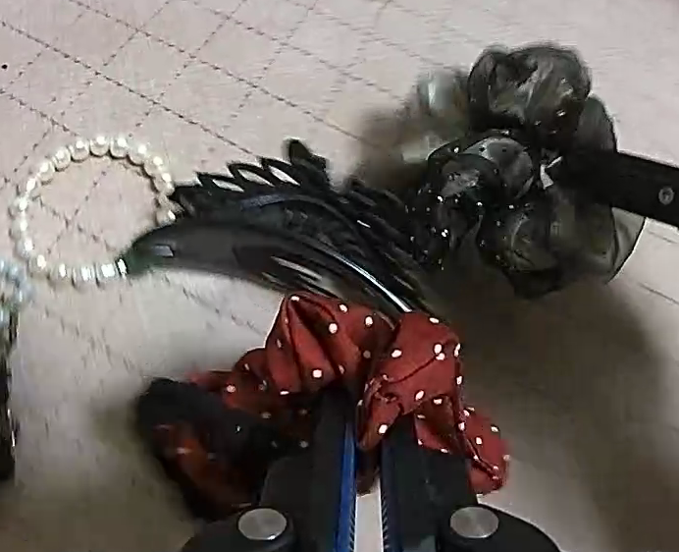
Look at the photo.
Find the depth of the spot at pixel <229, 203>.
0.198 m
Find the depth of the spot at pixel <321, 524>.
0.085 m
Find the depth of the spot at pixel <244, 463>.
0.135 m
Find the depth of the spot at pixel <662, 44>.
0.373 m
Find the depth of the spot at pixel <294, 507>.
0.088 m
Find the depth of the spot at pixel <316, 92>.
0.272 m
